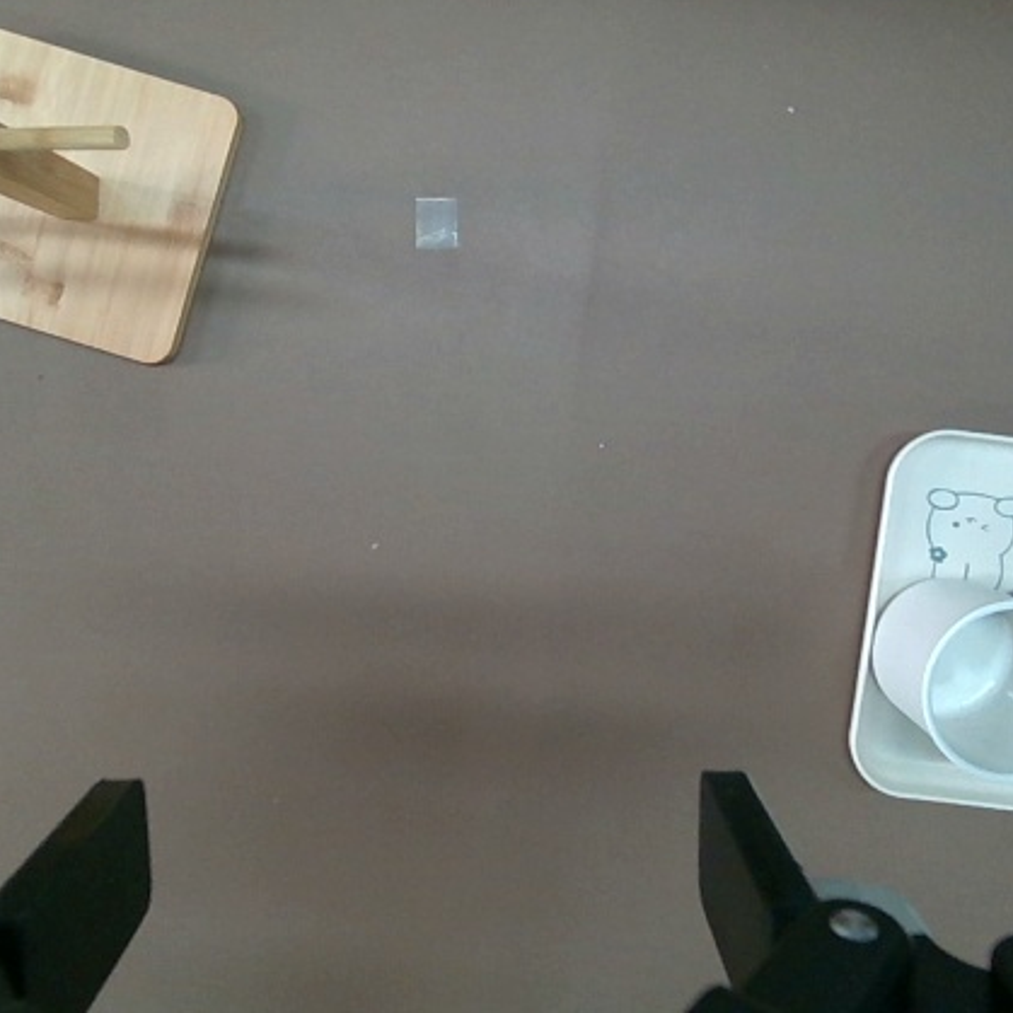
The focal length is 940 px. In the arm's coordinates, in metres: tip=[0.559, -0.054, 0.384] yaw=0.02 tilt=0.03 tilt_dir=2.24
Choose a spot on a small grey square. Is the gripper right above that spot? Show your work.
Small grey square: pixel (436, 213)
Where the gripper would land: (485, 508)
Gap right in the image: about -0.025 m
Gap up in the image: about 0.173 m
Image right, in the arm's axes = (cos(yaw), sin(yaw)) = (cos(0.02), sin(0.02)) = (1.000, 0.020)
Image up, in the arm's axes = (-sin(yaw), cos(yaw)) = (-0.020, 1.000)
Move = gap right * image right + gap up * image up = -0.025 * (1.000, 0.020) + 0.173 * (-0.020, 1.000) = (-0.028, 0.172) m
New position = tip + move = (0.559, -0.054) + (-0.028, 0.172) = (0.531, 0.118) m
Distance to move = sqrt((-0.028)^2 + 0.172^2) = 0.174 m
Lined up (within 0.02 m)? 0.174 >= 0.02, so no
